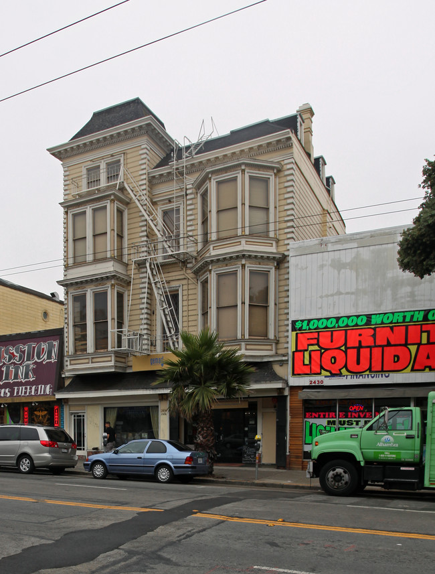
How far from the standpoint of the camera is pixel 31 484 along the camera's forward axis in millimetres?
14625

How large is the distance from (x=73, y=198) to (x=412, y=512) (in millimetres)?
19821

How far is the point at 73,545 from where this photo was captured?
775 centimetres

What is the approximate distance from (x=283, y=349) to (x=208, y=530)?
486 inches

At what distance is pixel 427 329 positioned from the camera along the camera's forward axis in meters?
18.1

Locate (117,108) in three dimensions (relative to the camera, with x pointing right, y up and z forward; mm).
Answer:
(-4827, 8620, 26984)

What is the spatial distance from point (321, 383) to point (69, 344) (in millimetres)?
11511

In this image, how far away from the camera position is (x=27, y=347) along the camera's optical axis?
26516 millimetres

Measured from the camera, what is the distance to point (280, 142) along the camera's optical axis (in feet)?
71.3

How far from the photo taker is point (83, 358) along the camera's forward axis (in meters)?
24.1

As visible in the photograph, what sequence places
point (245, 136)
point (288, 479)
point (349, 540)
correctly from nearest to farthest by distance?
point (349, 540) < point (288, 479) < point (245, 136)

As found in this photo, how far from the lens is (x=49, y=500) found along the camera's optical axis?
38.1ft

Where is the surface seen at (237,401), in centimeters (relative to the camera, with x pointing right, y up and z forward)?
(78, -439, 2147)

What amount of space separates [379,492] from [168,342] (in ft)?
36.5

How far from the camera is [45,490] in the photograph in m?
13.3

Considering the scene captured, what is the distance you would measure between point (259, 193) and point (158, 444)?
10314mm

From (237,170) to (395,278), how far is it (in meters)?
7.20

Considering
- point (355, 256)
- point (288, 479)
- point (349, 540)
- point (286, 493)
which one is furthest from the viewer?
point (355, 256)

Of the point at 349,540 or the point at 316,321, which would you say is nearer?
the point at 349,540

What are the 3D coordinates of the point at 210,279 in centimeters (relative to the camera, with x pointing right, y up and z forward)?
(-27, 28, 2161)

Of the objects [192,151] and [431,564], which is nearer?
[431,564]

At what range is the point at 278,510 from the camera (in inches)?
414
